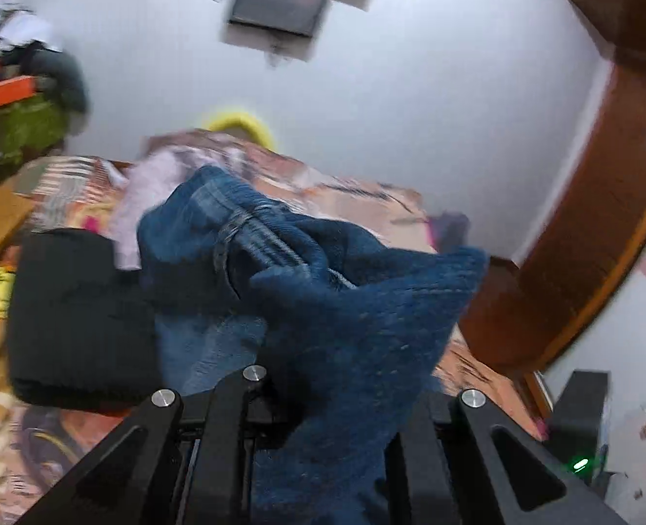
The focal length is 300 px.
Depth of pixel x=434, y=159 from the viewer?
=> The camera is 145.8 cm from pixel x=434, y=159.
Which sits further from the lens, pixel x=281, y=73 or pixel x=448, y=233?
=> I'd go with pixel x=448, y=233.
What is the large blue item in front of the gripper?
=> A denim garment
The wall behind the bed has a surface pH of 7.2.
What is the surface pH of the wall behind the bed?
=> The surface pH of the wall is 7.2.
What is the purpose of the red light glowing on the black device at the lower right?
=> The light glowing on that device is green, not red, and its purpose cannot be determined from the photo.
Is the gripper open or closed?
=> Open
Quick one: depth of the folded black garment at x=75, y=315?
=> Looks like 24.1 cm.
